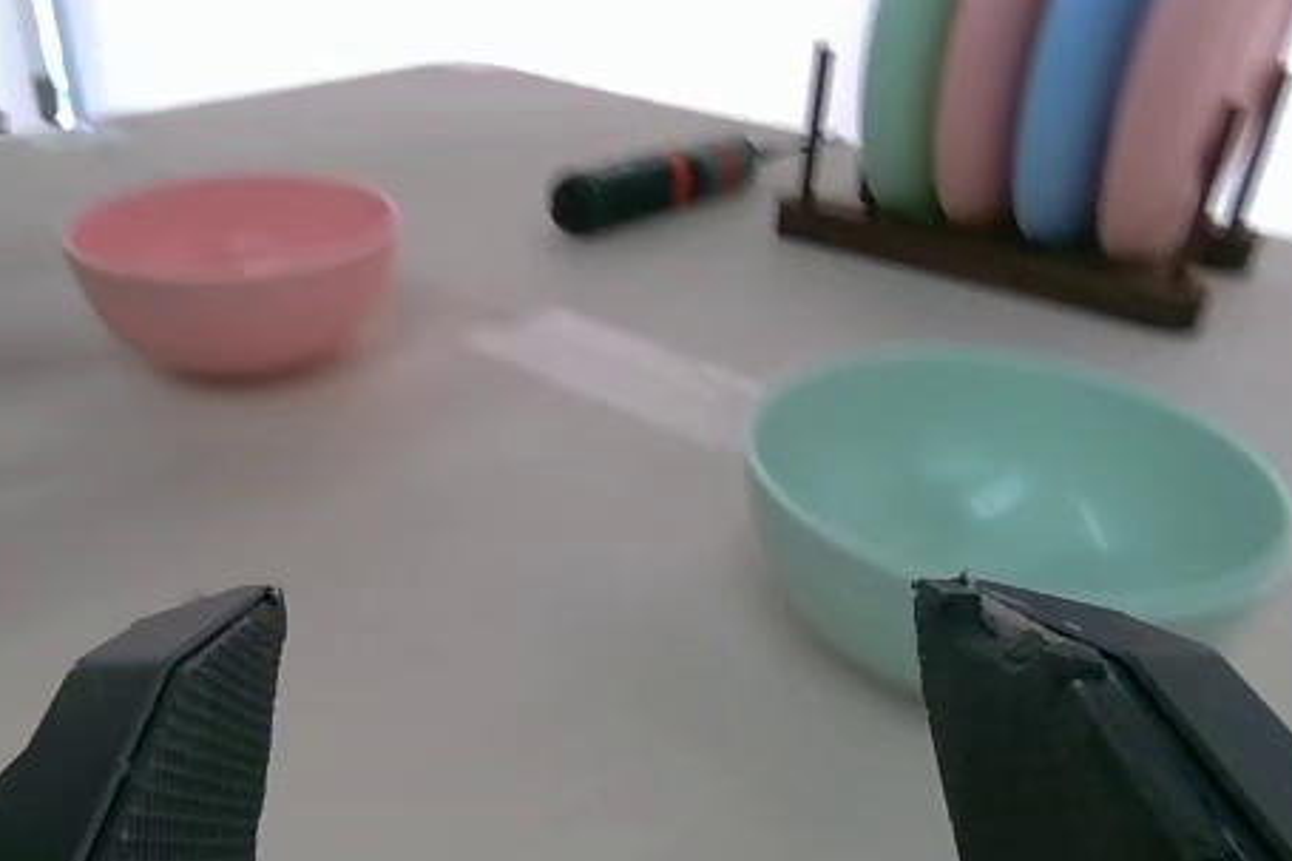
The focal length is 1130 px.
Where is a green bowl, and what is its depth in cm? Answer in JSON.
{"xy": [1015, 498], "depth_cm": 32.7}
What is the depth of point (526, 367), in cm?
45.0
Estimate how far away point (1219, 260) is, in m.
0.552
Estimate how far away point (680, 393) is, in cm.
43.2
